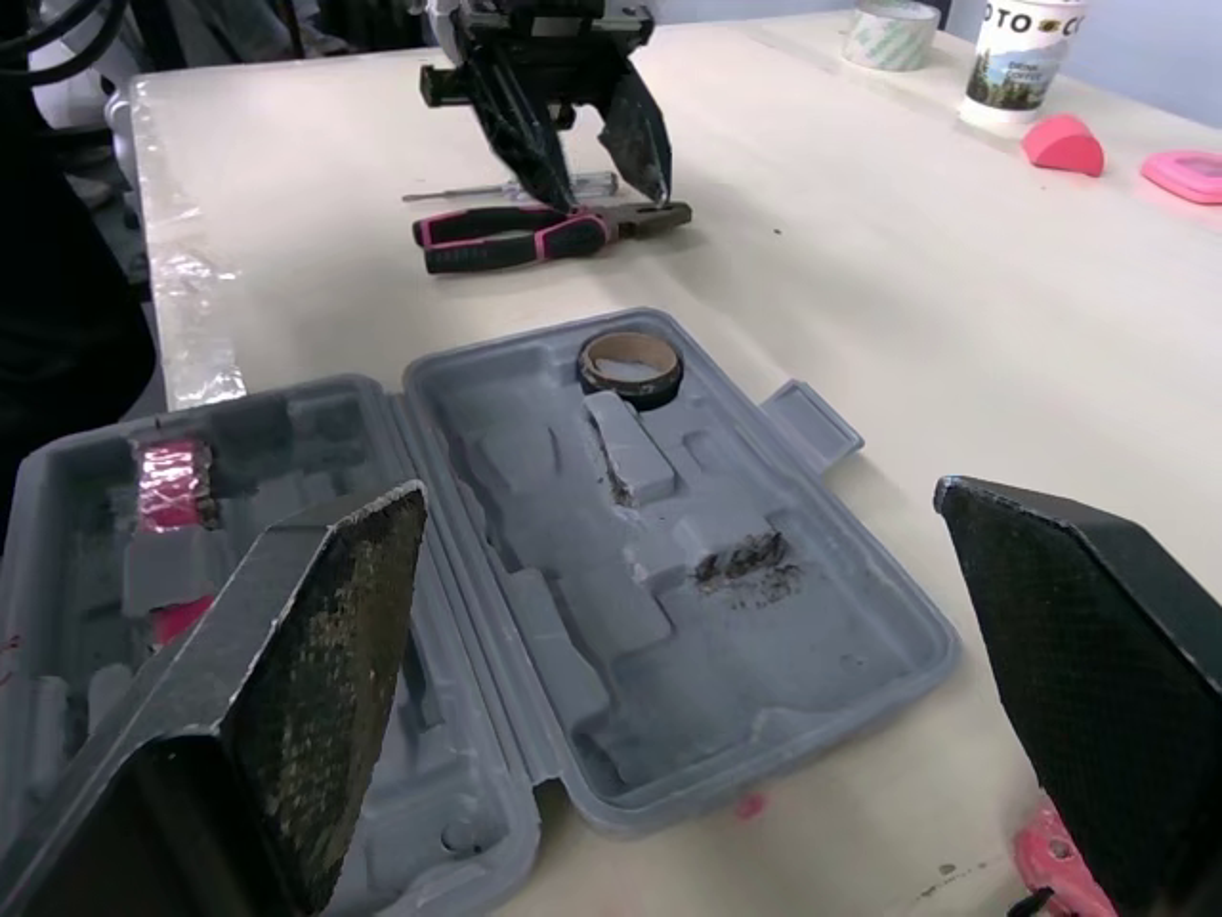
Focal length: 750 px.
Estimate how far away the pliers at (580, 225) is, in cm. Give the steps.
Actual size ≈ 15.1 cm
Edge pixels: (425, 248), (690, 210)
Size in pixels = sqrt((690 - 425)^2 + (248 - 210)^2) = 268 px
Depth = focal length * actual size / size in pixels = 750 * 15.1 / 268 = 42.3 cm
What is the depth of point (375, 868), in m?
0.171
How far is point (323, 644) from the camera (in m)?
0.068
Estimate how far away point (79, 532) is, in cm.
24.4
